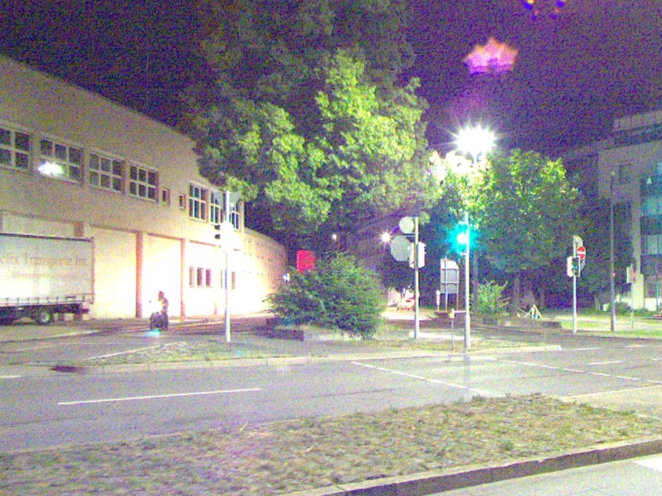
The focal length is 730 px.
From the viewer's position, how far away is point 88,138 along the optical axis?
3949 centimetres

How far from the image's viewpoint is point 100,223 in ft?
134

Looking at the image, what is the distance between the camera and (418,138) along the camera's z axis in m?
27.4

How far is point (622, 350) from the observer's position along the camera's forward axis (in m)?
19.3

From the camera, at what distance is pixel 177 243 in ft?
162

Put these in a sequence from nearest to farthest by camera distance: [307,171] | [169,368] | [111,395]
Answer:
[111,395] → [169,368] → [307,171]

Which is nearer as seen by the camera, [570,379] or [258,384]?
[258,384]

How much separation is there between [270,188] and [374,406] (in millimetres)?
14806

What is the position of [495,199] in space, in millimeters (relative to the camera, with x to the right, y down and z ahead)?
(8805, -2453, 38734)

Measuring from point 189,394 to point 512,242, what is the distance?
108ft

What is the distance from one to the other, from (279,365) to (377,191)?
1162 cm

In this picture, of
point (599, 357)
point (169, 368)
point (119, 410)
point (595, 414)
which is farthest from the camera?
point (599, 357)

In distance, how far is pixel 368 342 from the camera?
21.0m

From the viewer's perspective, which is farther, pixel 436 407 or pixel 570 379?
pixel 570 379

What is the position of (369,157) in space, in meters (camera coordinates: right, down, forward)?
(1.22, -2.66, 22.80)

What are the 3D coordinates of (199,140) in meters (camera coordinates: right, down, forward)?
(-4.57, -3.60, 26.00)

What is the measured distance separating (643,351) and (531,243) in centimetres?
2179

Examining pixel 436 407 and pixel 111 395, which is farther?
pixel 111 395

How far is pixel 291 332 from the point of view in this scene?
23.3 m

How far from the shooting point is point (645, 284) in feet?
245

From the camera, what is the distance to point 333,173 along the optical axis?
22691 mm

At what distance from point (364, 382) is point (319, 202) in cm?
1108

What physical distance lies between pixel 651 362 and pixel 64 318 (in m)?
25.3
